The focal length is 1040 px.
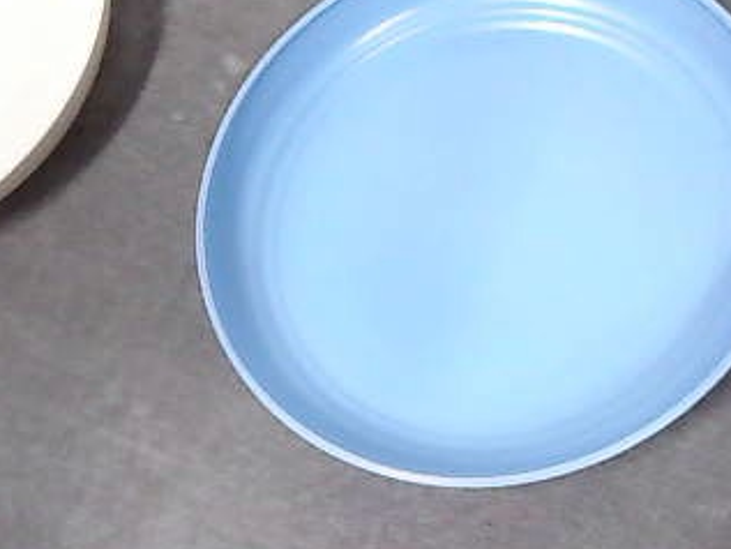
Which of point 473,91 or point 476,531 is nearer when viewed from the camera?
point 476,531

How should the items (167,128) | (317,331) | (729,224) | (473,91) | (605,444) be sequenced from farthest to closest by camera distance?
(167,128)
(473,91)
(317,331)
(729,224)
(605,444)

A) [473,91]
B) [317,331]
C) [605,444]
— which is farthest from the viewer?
[473,91]

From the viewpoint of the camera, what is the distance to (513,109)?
0.381 metres

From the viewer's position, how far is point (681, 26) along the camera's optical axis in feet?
1.188

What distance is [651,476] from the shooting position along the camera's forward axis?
0.323m

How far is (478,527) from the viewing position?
0.331 m

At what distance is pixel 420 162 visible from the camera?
382 mm

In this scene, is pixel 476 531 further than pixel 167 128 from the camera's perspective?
No

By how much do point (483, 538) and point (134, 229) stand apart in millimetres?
181

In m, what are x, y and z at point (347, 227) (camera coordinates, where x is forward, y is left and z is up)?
(0.377, 0.007, 0.017)

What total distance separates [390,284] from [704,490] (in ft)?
0.411

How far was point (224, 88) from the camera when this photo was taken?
0.423 meters

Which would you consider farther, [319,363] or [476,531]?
[319,363]

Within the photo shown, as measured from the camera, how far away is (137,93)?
1.422ft

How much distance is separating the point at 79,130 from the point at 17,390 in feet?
0.363

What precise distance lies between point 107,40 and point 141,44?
1.7 centimetres

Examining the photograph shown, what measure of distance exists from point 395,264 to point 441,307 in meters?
0.024

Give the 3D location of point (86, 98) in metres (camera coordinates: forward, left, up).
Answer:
(0.439, 0.114, 0.071)

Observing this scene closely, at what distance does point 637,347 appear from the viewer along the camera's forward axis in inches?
13.17

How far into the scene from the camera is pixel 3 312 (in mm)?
409

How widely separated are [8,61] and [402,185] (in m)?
0.182

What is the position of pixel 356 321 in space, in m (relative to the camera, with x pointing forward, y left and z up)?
(0.362, 0.003, -0.017)
